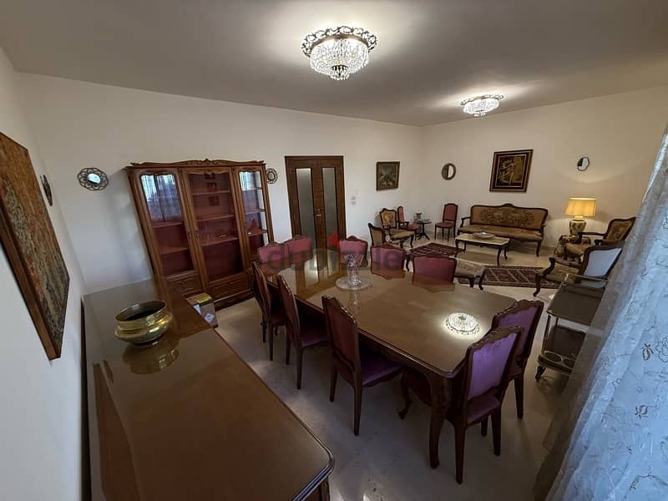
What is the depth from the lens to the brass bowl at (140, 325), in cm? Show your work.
Opposite edges: (115, 319), (173, 319)
Physical span across the view ≈ 31.7 cm
Span in the image = 173 − 115 = 58 px
Focal length ≈ 260 px
Distance from the camera = focal length × physical span / span in the image = 260 × 31.7 / 58 = 142.1 cm
